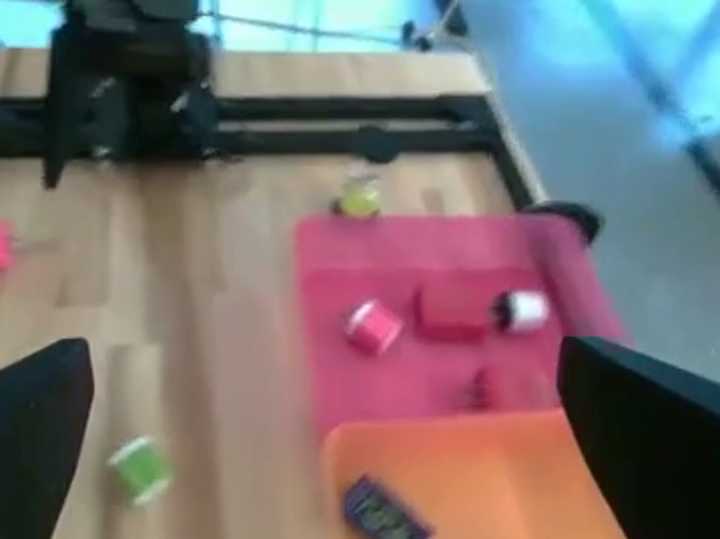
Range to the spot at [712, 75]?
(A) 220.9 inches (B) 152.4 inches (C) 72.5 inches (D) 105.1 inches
(D)
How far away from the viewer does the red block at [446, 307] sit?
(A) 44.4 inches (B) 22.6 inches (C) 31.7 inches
(B)
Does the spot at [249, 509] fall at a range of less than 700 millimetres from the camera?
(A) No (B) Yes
(B)
